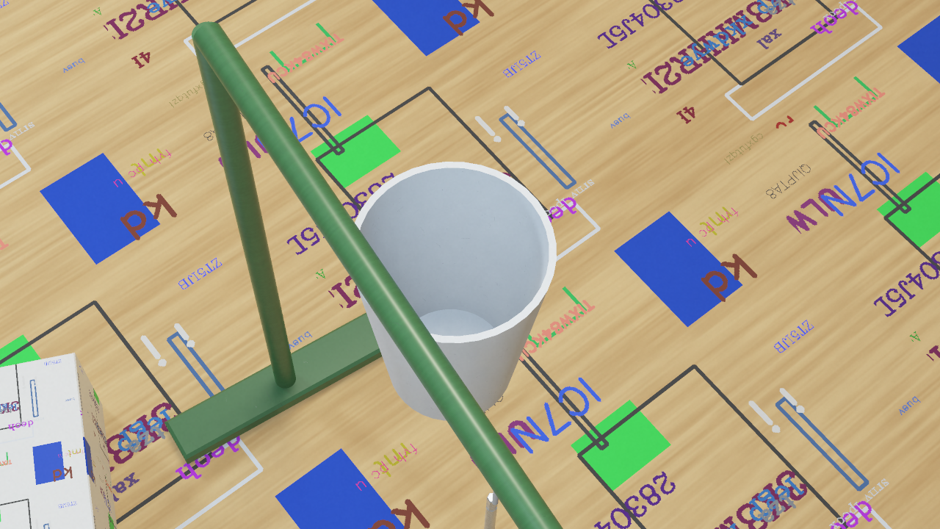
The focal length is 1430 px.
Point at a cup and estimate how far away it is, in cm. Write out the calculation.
Location: (461, 271)
Endpoints: (416, 167), (529, 333)
Apparent size = √((529 - 416)² + (333 - 167)²) = 201 px
Real size ≈ 8.3 cm
Distance = focal length × real size / apparent size = 1430 × 8.3 / 201 = 59.0 cm
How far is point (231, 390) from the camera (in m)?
0.92
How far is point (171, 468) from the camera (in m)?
0.91
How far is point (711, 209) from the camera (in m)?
1.01
